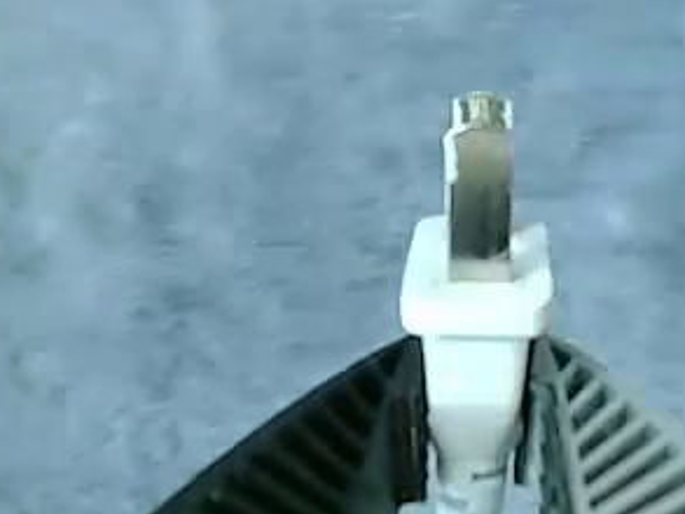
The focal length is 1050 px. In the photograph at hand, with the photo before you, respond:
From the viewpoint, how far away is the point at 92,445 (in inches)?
8.87

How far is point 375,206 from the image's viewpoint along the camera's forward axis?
0.19 meters

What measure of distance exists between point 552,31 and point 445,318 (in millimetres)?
78

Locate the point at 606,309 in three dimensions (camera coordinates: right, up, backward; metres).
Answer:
(0.049, -0.010, -0.194)

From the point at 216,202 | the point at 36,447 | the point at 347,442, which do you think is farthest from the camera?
the point at 36,447

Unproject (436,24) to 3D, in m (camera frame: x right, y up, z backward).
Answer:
(0.015, 0.039, -0.174)

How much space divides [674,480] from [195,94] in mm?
117

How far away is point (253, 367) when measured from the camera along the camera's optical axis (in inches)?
8.32

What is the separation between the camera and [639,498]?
0.09 meters

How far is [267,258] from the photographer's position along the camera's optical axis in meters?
0.20

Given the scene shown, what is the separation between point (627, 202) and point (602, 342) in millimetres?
30

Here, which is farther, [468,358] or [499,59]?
[499,59]

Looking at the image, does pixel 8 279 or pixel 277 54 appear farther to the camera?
pixel 8 279

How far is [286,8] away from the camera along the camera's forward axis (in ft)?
0.58

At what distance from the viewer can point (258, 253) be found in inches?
7.85

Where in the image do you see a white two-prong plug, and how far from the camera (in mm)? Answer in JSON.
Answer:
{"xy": [473, 286], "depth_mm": 112}

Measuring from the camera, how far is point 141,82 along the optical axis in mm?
187
